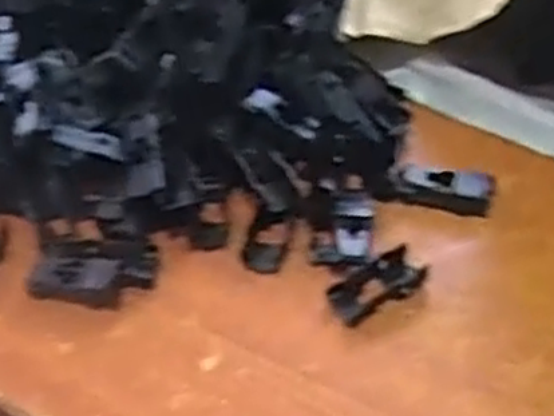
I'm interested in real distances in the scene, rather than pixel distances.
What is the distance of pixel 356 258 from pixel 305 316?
0.041 metres

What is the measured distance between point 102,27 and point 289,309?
0.698ft

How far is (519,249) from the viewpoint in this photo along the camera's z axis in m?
0.514

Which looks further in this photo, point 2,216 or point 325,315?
point 2,216

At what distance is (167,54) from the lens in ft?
1.858

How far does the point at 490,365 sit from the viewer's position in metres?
0.468

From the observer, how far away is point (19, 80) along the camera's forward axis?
1.868 ft

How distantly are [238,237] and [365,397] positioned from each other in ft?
0.416

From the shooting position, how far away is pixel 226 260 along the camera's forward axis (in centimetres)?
53.2

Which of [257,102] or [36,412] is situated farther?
[257,102]

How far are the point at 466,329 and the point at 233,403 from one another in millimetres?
125

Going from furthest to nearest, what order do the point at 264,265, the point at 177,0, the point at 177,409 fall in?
the point at 177,0, the point at 264,265, the point at 177,409

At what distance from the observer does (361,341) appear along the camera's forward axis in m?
0.487

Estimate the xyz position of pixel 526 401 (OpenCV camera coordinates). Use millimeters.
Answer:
(122, 95, 452)

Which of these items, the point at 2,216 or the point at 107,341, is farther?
the point at 2,216

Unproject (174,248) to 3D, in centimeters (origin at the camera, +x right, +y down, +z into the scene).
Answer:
(-5.7, 2.3, 54.3)

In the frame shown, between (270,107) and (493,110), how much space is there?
5.49 inches

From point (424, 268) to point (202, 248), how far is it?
0.411 ft

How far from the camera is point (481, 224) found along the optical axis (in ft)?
1.739

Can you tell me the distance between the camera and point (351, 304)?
0.501 m

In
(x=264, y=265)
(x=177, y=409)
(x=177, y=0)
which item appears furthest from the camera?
(x=177, y=0)

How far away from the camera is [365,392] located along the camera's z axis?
46.5cm

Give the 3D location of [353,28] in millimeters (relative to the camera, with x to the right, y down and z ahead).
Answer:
(48, -110, 598)
